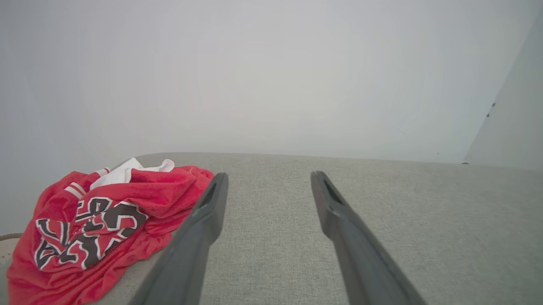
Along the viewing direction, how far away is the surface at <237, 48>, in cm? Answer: 52.5 centimetres
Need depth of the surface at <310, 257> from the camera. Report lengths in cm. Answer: 24.0 centimetres
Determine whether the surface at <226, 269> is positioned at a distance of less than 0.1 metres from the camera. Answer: no
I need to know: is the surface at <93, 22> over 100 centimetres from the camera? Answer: no
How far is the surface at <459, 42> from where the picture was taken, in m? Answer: 0.523 metres
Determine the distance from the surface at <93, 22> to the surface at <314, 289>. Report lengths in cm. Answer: 71.2 centimetres
